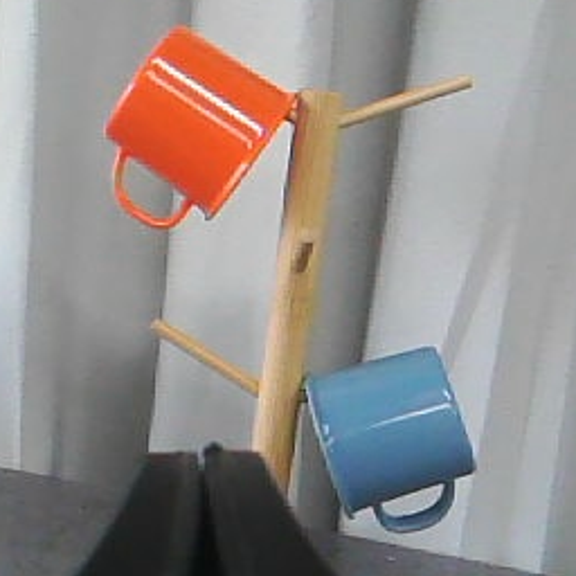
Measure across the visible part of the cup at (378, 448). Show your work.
Physical span ≈ 6.8 cm
Edge pixels: (326, 464), (462, 424)
Span in pixels = √((462 − 326)² + (464 − 424)²) = 142 px
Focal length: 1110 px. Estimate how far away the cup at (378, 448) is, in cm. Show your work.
Depth = focal length × physical span ÷ span in pixels = 1110 × 6.8 ÷ 142 = 53.2 cm
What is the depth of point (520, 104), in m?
0.63
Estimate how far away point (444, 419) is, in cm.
53.1
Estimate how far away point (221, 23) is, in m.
0.69
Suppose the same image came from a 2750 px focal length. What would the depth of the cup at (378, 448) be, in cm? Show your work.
Depth = focal length × physical span ÷ span in pixels = 2750 × 6.8 ÷ 142 = 131.7 cm
